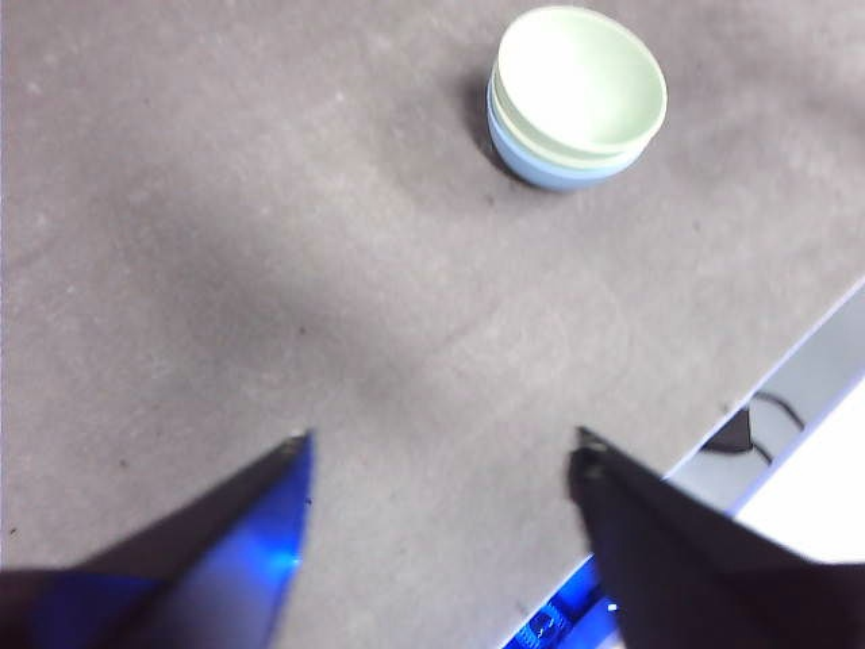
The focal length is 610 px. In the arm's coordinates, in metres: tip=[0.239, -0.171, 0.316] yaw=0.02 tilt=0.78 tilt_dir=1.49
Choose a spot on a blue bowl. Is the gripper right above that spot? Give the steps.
Blue bowl: at (522, 153)
Spot straight below the gripper: (397, 549)
Offset right in the image ≈ 0.089 m
Offset up in the image ≈ 0.292 m
Image right, in the arm's axes = (cos(yaw), sin(yaw)) = (cos(0.02), sin(0.02)) = (1.000, 0.020)
Image up, in the arm's axes = (-sin(yaw), cos(yaw)) = (-0.020, 1.000)
Move = offset right × image right + offset up × image up = 0.089 × (1.000, 0.020) + 0.292 × (-0.020, 1.000) = (0.083, 0.294) m
Goal = tip + move = (0.239, -0.171) + (0.083, 0.294) = (0.322, 0.123) m
Distance to move = √(0.083² + 0.294²) = 0.305 m
Lined up (within 0.02 m)? 0.305 ≥ 0.02, so no
